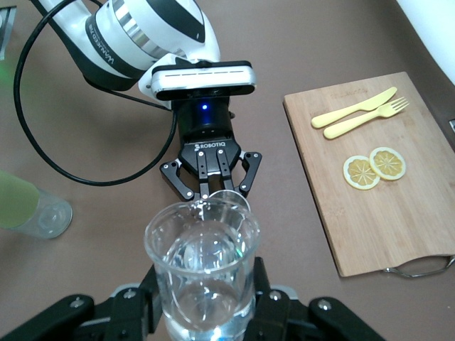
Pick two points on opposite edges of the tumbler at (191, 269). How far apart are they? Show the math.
Physical size ≈ 4.7 cm
Edge pixels: (155, 269), (253, 269)
Size in the image = 253 - 155 = 98 px
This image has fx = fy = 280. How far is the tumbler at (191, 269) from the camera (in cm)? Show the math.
Distance from the camera = focal length × physical size / size in the image = 280 × 4.7 / 98 = 13.4 cm
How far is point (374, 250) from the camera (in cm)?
39.6
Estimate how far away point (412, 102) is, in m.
0.488
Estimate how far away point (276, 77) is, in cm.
55.9
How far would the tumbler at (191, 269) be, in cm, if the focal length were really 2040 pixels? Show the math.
Distance from the camera = focal length × physical size / size in the image = 2040 × 4.7 / 98 = 97.8 cm
